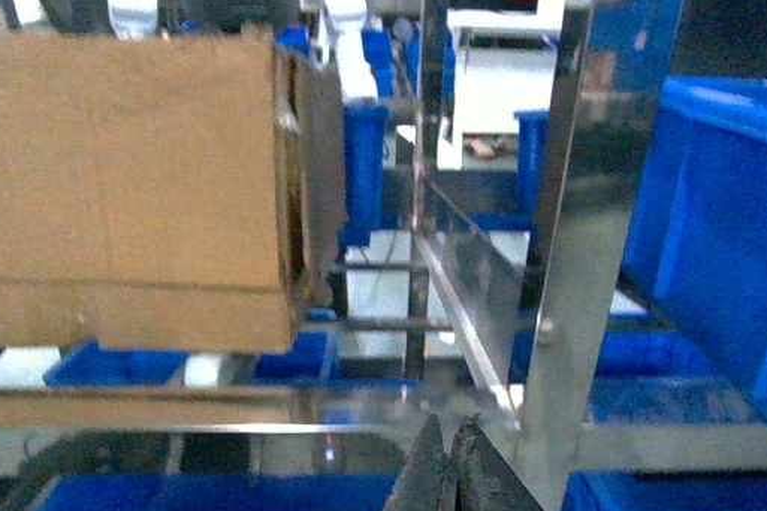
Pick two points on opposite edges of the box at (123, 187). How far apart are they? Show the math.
True size ≈ 18.5 cm
Edge pixels: (122, 348), (125, 41)
Size in the image = √((125 − 122)² + (348 − 41)²) = 307 px
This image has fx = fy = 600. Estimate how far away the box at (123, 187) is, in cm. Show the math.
Distance = focal length × true size / size in the image = 600 × 18.5 / 307 = 36.2 cm
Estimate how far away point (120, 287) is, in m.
0.36
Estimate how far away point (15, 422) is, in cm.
37.7
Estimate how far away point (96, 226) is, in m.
0.35
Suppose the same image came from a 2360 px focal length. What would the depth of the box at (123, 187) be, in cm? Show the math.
Distance = focal length × true size / size in the image = 2360 × 18.5 / 307 = 142.2 cm
